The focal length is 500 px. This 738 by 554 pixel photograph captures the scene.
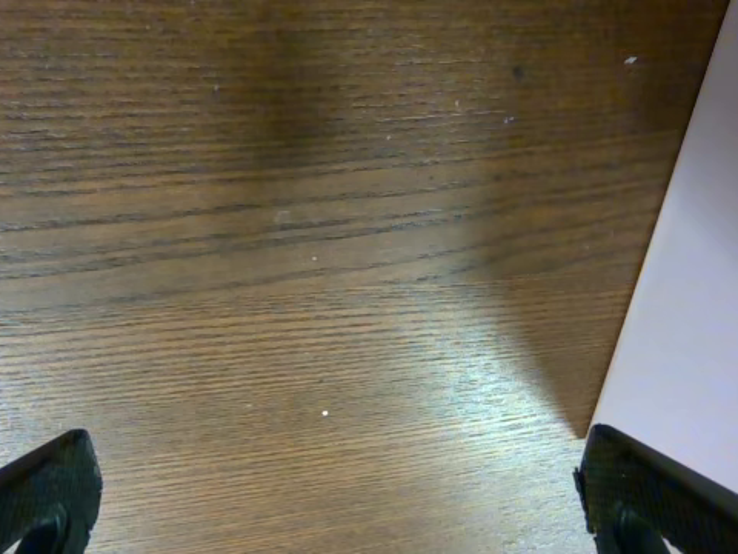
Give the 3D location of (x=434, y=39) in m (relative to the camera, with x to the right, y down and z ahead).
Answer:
(0.016, -0.057, 0.120)

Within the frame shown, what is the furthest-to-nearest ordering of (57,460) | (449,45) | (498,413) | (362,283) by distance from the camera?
1. (498,413)
2. (362,283)
3. (449,45)
4. (57,460)

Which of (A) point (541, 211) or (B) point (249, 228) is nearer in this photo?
(B) point (249, 228)

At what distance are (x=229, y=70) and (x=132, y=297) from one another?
0.205 feet

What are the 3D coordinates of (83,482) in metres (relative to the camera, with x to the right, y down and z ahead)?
(-0.052, 0.037, 0.088)

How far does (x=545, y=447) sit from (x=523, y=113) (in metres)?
0.125

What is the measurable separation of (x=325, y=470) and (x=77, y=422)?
0.079 meters

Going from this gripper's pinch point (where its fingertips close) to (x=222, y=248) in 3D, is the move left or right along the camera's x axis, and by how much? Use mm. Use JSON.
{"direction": "left", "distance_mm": 33}

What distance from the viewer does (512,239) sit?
150 millimetres

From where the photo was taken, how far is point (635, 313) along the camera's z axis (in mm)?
169

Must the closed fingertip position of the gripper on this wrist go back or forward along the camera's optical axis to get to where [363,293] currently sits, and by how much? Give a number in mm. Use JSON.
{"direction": "forward", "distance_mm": 49}

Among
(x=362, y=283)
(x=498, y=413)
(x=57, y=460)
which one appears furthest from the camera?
(x=498, y=413)

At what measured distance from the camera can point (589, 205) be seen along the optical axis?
0.151 m

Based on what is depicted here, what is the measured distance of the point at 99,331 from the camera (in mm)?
129

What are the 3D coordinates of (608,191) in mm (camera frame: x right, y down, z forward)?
(71, -25, 151)

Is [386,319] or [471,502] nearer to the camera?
[386,319]

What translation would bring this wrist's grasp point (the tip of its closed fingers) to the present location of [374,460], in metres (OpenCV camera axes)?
(0.007, 0.030, 0.078)

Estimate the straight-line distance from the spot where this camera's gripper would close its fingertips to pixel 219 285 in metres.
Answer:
0.060

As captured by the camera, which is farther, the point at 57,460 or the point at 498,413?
the point at 498,413

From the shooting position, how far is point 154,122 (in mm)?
112

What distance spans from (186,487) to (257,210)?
9.5cm

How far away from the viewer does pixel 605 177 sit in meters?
0.149

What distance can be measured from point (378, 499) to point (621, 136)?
0.144 metres

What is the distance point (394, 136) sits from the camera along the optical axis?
128 mm

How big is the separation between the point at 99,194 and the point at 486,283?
0.109 meters

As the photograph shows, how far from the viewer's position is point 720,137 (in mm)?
138

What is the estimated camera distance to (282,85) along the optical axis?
11.6cm
